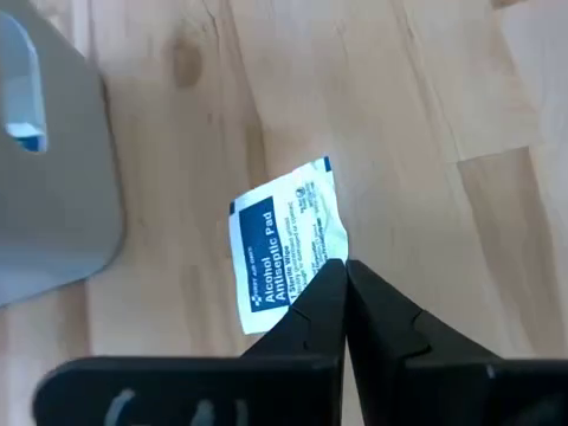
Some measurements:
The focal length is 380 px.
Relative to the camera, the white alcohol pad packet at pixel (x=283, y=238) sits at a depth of 4.9 inches.
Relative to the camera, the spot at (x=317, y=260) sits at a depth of 4.5 inches.
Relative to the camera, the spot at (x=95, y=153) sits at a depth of 7.3 inches.
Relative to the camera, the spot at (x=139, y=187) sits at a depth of 7.8 inches.
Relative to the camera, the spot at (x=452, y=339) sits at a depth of 2.4 inches.
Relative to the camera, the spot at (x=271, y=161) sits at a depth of 7.3 inches.
